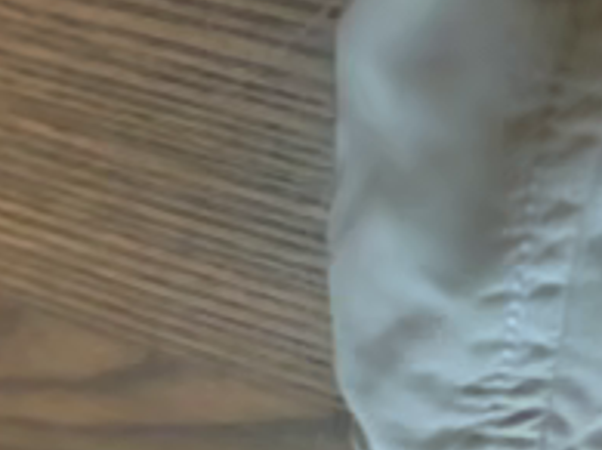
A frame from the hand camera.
Tell me which of point (563, 66) and point (514, 442) sits nearer to the lens. Answer: point (563, 66)
Depth estimate for point (489, 414), please. In cm, please. Digits only. Answer: 12.8
I want to know how far point (260, 331) is from point (514, 442). In cm, please. Digits only. Answer: 4.9
